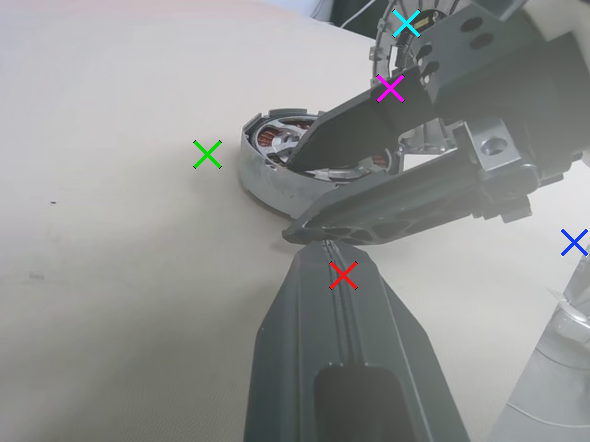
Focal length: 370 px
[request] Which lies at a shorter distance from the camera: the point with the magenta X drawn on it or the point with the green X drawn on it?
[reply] The point with the magenta X drawn on it is in front.
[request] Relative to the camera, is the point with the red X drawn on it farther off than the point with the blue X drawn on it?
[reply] No
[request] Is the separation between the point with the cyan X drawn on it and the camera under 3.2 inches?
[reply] No
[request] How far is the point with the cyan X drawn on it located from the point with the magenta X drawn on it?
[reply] I'd say 1.2 inches.
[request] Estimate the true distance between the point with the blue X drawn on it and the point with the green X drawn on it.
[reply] roughly 8.8 inches
